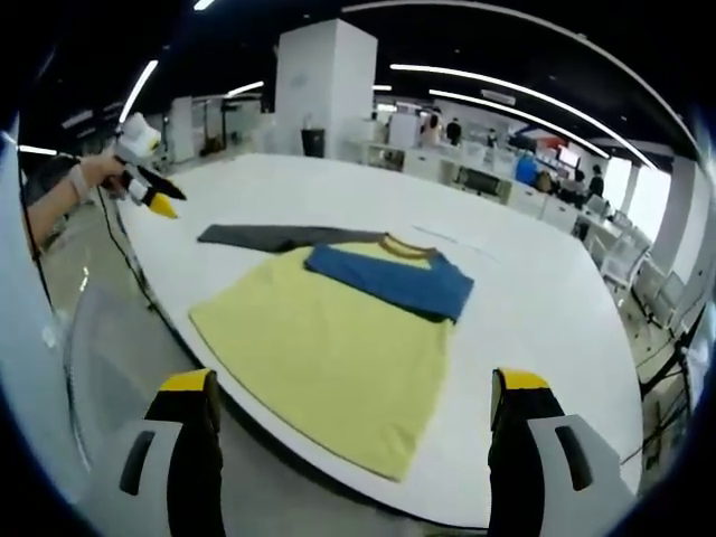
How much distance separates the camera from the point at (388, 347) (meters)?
0.306 m

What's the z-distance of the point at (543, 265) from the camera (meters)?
0.522 m

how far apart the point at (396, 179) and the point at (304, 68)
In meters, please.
2.635 m

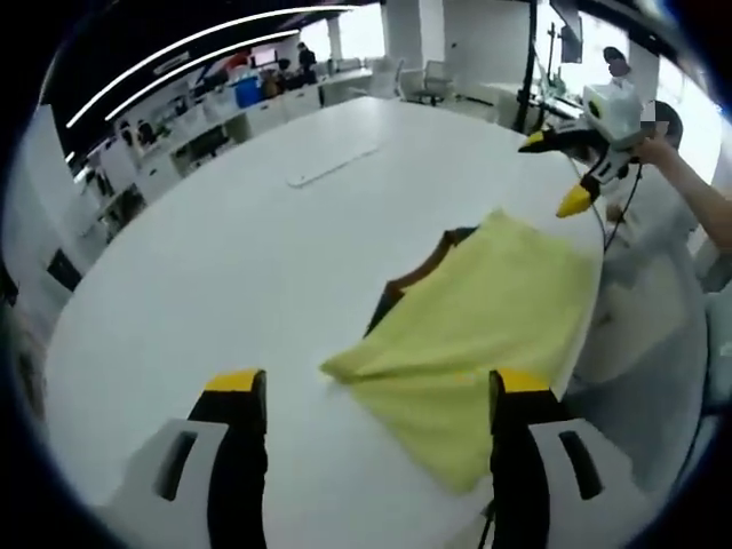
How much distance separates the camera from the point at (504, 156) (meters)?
0.521 m

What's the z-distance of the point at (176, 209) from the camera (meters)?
0.519 m

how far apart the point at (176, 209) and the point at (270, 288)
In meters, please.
0.535 m

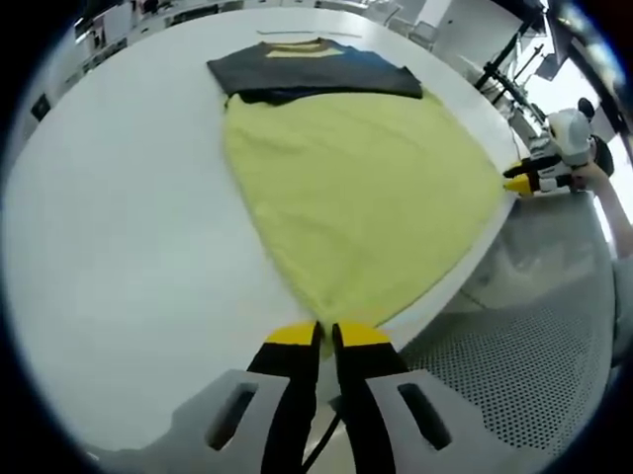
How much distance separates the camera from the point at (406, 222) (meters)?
0.163 m

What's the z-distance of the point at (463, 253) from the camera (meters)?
0.168 m

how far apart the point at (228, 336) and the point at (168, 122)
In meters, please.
0.215 m

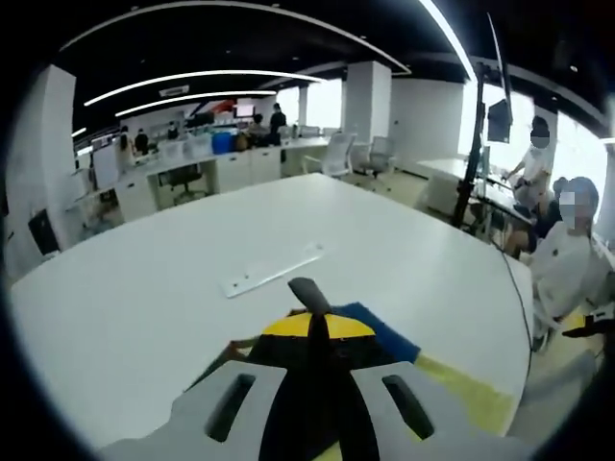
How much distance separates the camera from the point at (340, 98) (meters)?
5.000 m

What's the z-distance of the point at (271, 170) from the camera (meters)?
2.351 m

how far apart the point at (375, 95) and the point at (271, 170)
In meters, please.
2.833 m

